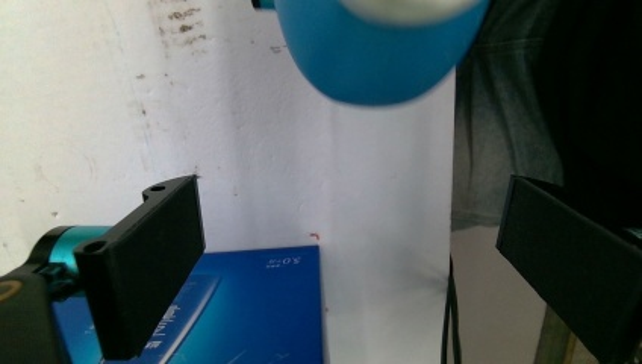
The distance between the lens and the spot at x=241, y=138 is 0.32 m.
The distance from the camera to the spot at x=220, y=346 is 0.22 m.
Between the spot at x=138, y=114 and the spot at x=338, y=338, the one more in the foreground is the spot at x=138, y=114.
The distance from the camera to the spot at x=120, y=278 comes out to 0.07 m.
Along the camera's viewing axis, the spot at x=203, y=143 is 0.32 m out.
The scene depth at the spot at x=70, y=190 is 0.33 m.
